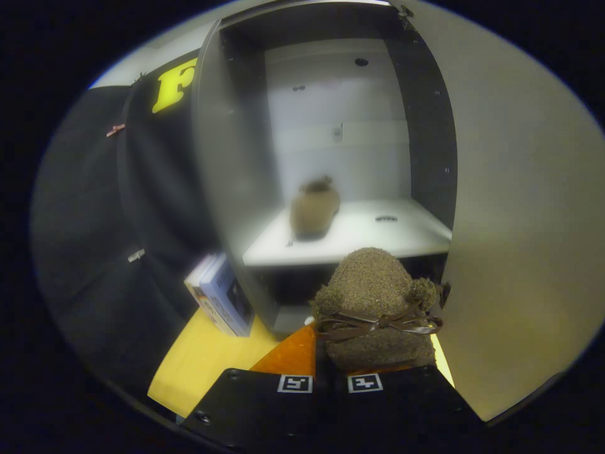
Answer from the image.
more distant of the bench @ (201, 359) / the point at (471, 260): bench @ (201, 359)
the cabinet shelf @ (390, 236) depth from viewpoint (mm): 301
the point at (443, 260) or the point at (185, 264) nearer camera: point at (443, 260)
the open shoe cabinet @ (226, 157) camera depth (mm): 302
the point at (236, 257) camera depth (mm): 310
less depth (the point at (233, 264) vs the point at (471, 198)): point at (471, 198)
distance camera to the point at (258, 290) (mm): 354
